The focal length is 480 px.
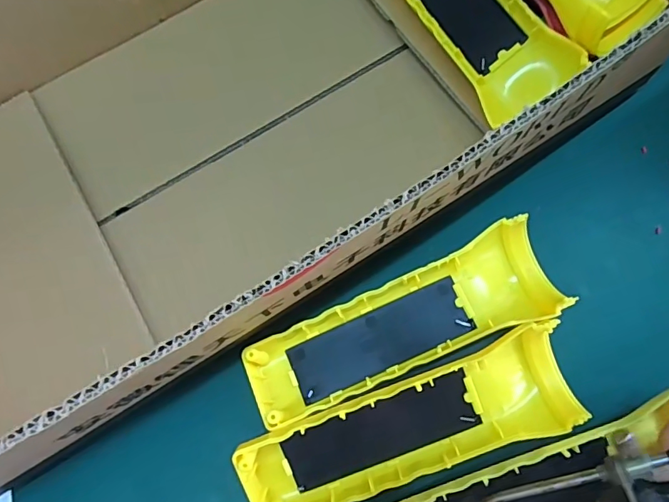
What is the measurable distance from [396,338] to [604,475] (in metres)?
0.106

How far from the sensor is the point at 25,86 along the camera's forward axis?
29.5 cm

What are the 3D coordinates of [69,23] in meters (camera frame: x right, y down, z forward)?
(-0.146, -0.126, 0.284)

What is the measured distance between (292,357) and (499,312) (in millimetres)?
106

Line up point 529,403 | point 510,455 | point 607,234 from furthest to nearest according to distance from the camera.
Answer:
point 607,234
point 529,403
point 510,455

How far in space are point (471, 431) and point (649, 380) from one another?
0.093 m

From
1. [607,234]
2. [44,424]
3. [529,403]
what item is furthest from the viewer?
[607,234]

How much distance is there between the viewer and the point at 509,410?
22.3cm

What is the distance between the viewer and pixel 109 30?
0.975ft

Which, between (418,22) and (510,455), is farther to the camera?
(418,22)

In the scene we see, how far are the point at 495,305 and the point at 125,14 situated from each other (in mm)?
267

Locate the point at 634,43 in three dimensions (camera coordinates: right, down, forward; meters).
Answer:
(0.118, -0.081, 0.186)

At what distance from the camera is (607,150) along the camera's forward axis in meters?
0.262

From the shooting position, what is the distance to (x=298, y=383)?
23.8 cm

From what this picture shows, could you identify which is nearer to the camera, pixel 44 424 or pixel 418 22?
pixel 44 424

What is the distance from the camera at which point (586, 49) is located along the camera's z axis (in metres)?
0.224

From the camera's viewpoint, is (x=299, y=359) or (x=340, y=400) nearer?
(x=340, y=400)

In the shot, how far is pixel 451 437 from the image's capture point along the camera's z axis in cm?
21.9

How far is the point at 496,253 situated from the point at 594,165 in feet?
0.258

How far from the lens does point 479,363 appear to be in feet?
0.721

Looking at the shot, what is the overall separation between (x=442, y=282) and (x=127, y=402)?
153 millimetres

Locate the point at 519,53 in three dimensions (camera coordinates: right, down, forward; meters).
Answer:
(0.098, -0.103, 0.252)

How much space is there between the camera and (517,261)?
24.4cm
